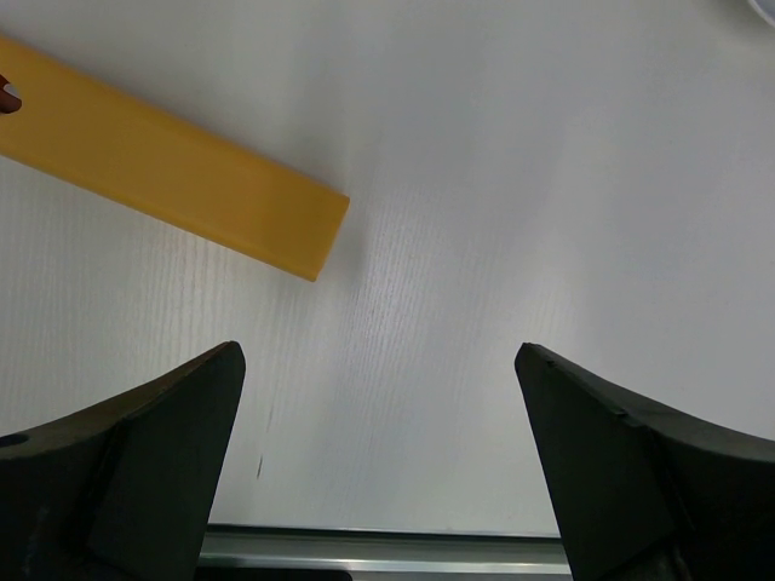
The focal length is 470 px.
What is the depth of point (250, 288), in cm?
27.3
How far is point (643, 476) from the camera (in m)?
0.077
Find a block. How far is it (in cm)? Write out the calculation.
Location: (171, 170)
Endpoints: (135, 208), (176, 119)
Apparent size = √((176 - 135)² + (208 - 119)²) = 98 px
Actual size ≈ 4.9 cm
Distance = focal length · actual size / apparent size = 470 · 4.9 / 98 = 23.5 cm
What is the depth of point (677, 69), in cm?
29.7
